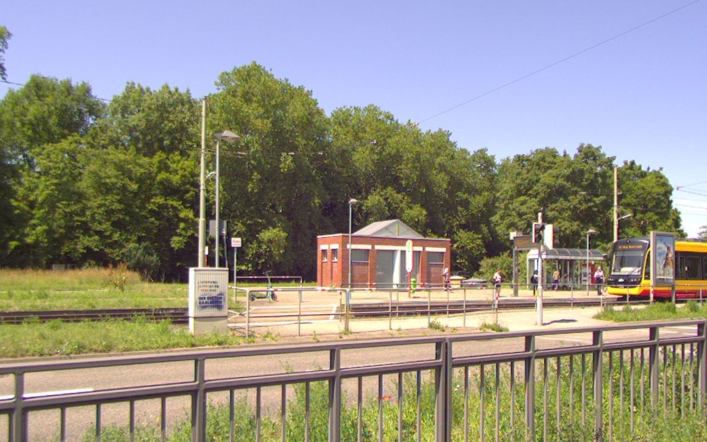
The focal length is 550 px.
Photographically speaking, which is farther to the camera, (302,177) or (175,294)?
(302,177)

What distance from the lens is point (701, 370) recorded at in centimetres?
481

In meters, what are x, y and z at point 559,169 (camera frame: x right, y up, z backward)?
(22.70, 5.40, -62.04)

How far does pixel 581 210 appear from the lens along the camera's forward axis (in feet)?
210

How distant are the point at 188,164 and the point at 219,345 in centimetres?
4355

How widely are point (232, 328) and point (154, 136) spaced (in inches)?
1979

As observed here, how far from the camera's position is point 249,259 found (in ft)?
177

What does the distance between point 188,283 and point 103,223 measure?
3915cm

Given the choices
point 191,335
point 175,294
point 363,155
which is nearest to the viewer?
point 191,335

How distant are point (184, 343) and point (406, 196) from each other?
201ft

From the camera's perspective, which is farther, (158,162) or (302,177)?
(302,177)

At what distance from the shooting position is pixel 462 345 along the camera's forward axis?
1124 centimetres

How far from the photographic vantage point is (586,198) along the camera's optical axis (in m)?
60.7

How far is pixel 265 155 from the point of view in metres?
57.4

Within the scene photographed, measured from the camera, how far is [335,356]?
946 centimetres

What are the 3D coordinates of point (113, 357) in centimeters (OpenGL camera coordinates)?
(-417, -227, -926)

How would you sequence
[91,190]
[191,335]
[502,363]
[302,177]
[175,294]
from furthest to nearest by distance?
[302,177], [91,190], [175,294], [191,335], [502,363]

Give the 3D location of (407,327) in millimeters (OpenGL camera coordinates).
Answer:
(1326, -2527, -13386)

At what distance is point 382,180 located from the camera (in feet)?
243

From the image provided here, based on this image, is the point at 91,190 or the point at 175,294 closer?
the point at 175,294

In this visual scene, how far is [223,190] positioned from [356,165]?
68.5 ft

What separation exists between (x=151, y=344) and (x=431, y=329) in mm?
6761

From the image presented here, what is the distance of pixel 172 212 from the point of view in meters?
50.3
